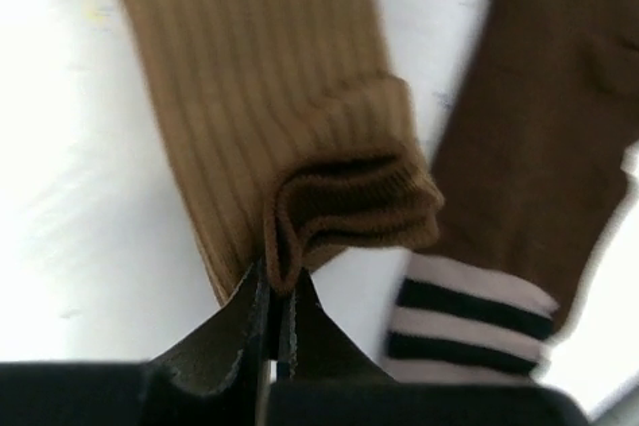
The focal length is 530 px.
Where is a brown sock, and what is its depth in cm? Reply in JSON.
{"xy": [285, 116], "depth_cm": 15.7}
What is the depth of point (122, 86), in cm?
15.1
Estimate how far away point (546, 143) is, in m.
0.196
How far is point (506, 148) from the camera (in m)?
0.190
